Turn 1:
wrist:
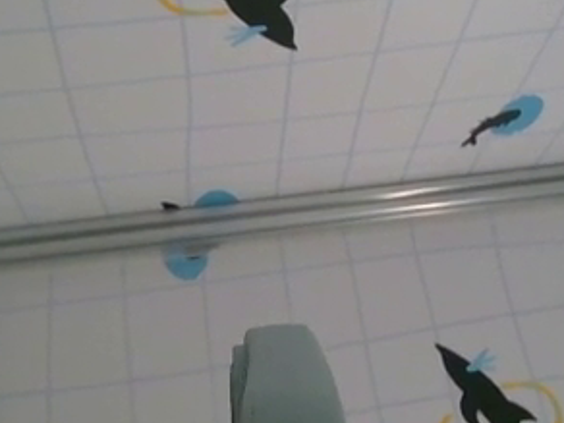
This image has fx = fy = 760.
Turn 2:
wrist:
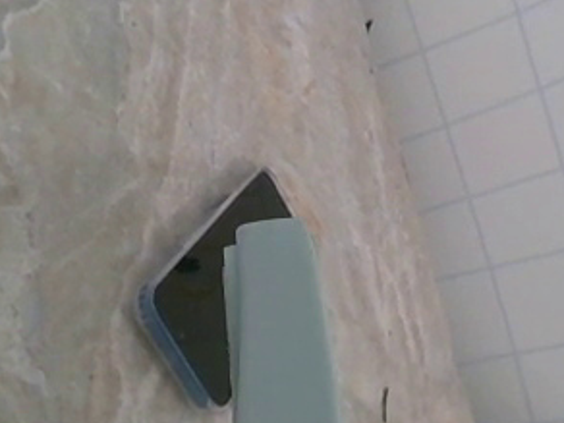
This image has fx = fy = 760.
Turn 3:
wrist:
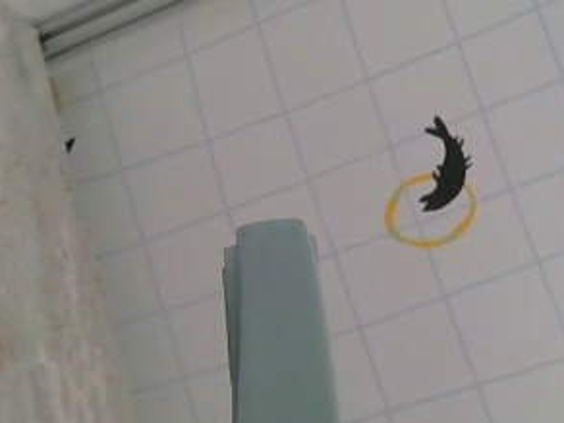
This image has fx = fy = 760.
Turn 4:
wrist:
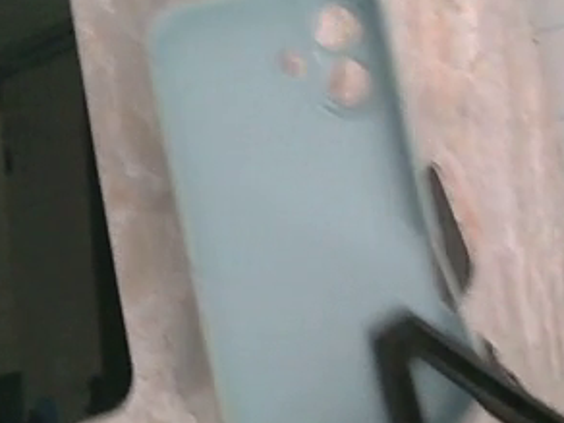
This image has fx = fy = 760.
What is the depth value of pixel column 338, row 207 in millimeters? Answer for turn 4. 234
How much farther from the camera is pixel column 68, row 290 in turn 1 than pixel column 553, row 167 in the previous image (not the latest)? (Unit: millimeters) 136
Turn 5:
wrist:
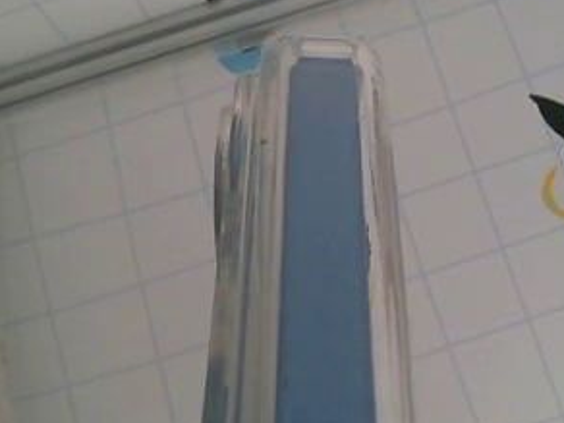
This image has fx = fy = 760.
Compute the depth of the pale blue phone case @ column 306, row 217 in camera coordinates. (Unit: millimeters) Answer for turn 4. 234
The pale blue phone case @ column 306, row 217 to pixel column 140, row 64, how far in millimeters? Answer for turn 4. 82
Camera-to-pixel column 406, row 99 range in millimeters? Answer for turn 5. 726
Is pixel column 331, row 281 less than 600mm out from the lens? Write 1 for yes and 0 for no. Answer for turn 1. 0
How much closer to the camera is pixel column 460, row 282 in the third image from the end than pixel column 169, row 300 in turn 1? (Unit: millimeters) 133
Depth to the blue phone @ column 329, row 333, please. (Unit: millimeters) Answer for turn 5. 65
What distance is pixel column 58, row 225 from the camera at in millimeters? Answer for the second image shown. 327
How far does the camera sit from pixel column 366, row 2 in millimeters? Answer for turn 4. 233
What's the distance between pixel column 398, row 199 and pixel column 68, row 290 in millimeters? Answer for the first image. 370
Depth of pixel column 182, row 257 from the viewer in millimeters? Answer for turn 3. 729
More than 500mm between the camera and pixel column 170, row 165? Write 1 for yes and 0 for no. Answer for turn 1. 1
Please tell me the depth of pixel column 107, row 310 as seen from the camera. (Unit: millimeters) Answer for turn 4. 226
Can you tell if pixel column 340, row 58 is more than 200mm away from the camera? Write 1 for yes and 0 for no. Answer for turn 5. 0
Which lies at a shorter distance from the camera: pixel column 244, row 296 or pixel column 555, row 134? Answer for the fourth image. pixel column 244, row 296
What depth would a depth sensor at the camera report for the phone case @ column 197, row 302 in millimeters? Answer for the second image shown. 365
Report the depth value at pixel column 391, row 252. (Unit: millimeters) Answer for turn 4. 233
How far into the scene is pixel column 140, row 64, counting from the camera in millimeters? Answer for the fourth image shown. 262
